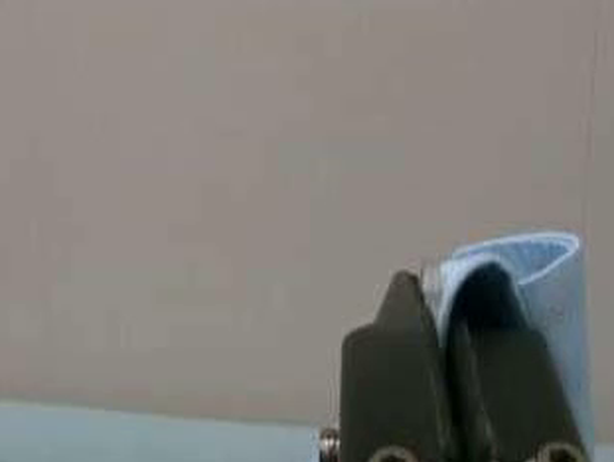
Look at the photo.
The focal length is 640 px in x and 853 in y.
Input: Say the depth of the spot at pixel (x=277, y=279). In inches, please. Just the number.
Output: 26.8
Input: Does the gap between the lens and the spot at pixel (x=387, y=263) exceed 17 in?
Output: yes
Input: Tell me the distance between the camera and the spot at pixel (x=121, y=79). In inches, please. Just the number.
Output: 27.4
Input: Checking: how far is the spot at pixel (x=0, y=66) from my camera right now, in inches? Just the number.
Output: 28.4
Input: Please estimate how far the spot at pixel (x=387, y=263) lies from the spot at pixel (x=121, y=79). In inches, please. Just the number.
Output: 12.2
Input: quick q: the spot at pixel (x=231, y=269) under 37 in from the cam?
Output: yes
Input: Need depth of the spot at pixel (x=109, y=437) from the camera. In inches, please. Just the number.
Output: 26.0
